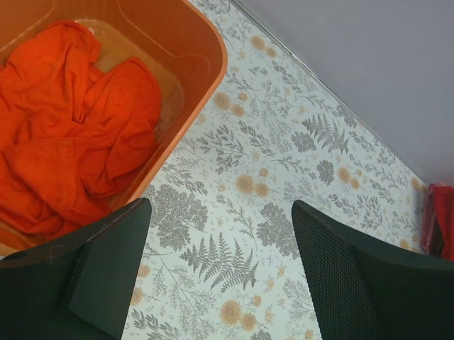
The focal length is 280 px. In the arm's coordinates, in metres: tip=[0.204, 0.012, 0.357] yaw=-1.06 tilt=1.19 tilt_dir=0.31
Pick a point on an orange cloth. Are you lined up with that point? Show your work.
Orange cloth: pixel (78, 124)
Where the gripper would land, going straight down: (126, 234)
Error right in the picture ≈ -0.089 m
Error up in the picture ≈ 0.154 m
Picture right, in the arm's axes = (cos(yaw), sin(yaw)) = (cos(-1.06), sin(-1.06)) = (0.489, -0.872)
Picture up, in the arm's axes = (-sin(yaw), cos(yaw)) = (0.872, 0.489)
Move = error right · picture right + error up · picture up = -0.089 · (0.489, -0.872) + 0.154 · (0.872, 0.489) = (0.091, 0.153) m
Target = tip + move = (0.204, 0.012) + (0.091, 0.153) = (0.295, 0.165) m
Distance to move = √(0.091² + 0.153²) = 0.178 m
Lined up (within 0.02 m)? 0.178 ≥ 0.02, so no
